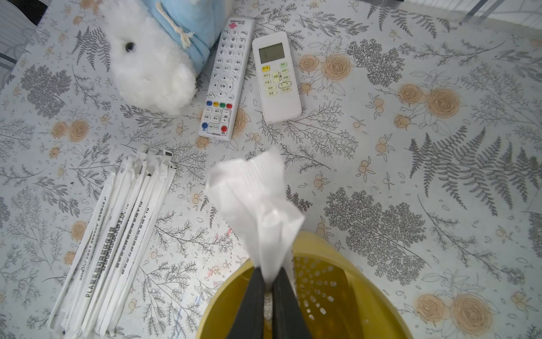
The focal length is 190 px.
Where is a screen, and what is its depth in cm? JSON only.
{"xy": [272, 53], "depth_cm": 28.0}
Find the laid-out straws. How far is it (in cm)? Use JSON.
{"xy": [117, 234], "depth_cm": 27.3}
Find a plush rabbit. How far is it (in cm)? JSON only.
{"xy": [152, 67], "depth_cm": 22.7}
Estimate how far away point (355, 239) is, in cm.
24.0
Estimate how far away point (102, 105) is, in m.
0.331
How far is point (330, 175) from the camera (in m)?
0.256
